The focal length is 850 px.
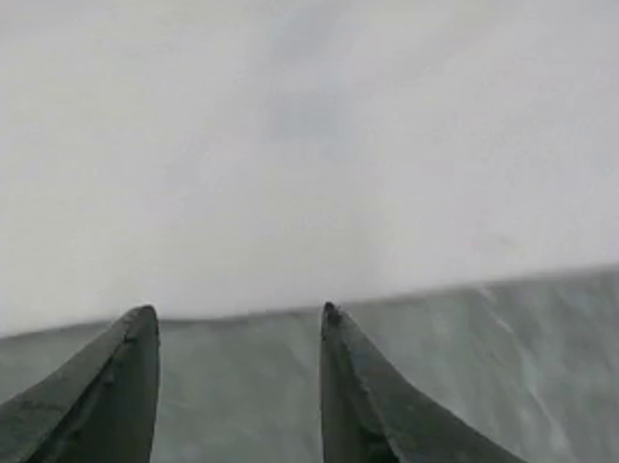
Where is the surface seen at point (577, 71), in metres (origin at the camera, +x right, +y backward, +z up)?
(0.096, -0.308, 0.057)

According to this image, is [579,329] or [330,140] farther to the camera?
[579,329]

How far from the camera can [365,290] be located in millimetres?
298

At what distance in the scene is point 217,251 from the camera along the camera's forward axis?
0.905 feet

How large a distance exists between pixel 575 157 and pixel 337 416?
22.7 centimetres

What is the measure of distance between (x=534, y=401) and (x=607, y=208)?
0.261 feet

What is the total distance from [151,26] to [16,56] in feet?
0.134

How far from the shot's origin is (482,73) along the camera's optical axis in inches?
11.62

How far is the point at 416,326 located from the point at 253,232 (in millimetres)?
73

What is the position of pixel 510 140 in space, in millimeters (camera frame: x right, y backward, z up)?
(71, -305, 32)

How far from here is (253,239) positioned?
27.9cm

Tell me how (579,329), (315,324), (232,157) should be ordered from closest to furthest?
1. (232,157)
2. (315,324)
3. (579,329)

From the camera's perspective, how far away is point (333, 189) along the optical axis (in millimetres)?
285

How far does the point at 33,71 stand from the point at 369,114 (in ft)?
0.358

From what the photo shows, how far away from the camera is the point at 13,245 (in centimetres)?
25.3

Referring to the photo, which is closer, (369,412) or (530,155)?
(369,412)

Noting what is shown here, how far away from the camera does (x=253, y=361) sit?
0.289 metres

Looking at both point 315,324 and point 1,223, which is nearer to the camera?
point 1,223

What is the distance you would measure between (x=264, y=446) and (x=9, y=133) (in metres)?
0.138

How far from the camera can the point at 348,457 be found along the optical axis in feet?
0.331

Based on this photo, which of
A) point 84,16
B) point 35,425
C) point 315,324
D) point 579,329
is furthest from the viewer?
point 579,329

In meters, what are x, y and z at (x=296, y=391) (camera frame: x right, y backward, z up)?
(-0.005, -0.297, -0.056)

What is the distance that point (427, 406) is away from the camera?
100mm
